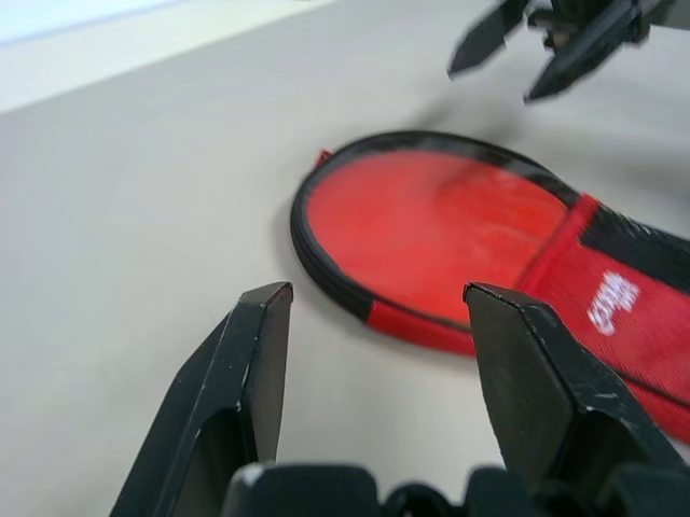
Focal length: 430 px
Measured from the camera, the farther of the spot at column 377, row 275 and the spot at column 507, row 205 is the spot at column 507, row 205.
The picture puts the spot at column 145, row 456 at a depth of 5.7 centimeters.
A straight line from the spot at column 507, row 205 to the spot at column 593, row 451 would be 23.2 centimeters long.
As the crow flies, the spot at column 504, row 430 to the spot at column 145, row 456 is 6.2 centimeters.
